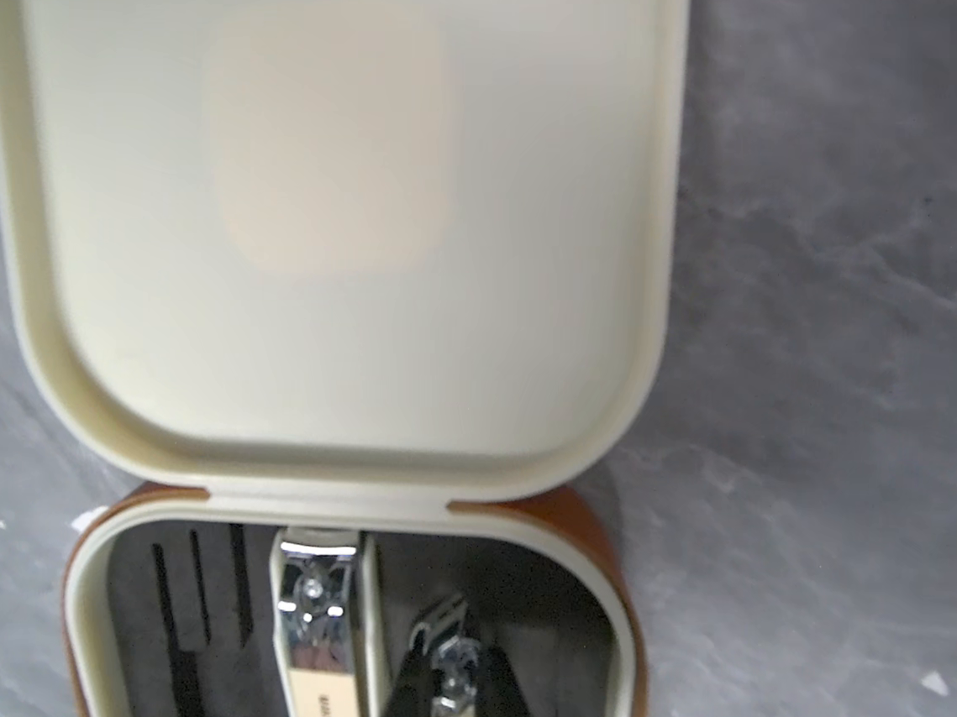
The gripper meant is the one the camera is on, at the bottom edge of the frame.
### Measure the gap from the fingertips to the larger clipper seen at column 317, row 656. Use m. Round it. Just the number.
0.02

